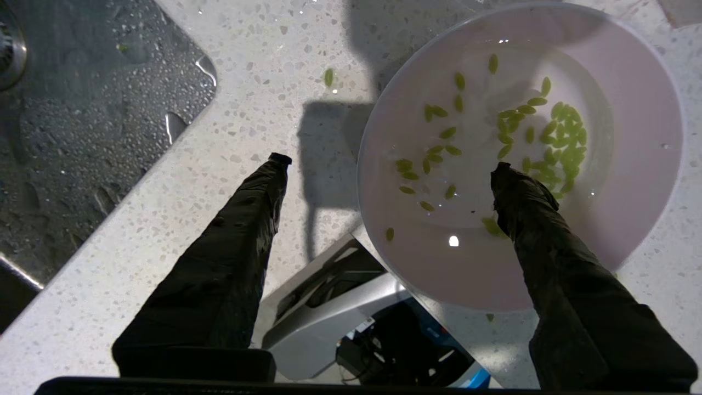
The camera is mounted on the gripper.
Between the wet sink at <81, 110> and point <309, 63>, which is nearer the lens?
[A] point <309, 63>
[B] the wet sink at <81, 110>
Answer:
[A]
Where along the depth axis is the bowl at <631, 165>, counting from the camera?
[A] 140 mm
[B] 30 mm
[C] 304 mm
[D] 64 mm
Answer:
[A]
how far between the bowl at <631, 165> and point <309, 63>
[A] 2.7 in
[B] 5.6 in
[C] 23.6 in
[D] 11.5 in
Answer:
[B]
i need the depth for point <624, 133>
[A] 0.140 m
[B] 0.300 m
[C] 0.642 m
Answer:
[A]
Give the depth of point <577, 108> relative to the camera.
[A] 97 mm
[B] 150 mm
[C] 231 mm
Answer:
[B]
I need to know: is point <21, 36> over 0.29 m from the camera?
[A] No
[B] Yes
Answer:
[B]
